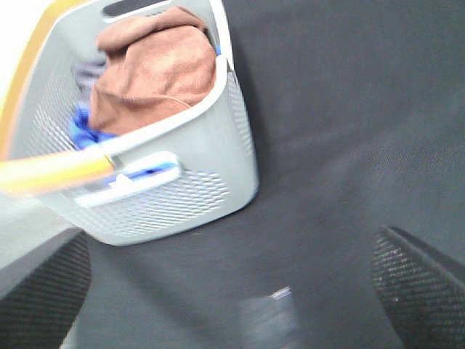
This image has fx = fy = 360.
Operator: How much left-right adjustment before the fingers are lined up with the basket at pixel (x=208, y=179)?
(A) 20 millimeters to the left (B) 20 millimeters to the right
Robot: A
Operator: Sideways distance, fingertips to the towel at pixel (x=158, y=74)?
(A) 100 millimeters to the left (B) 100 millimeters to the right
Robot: A
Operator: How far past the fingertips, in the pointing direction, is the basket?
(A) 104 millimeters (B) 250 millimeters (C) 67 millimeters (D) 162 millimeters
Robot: B
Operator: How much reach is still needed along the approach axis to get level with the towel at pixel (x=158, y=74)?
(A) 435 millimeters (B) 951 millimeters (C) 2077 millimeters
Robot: A
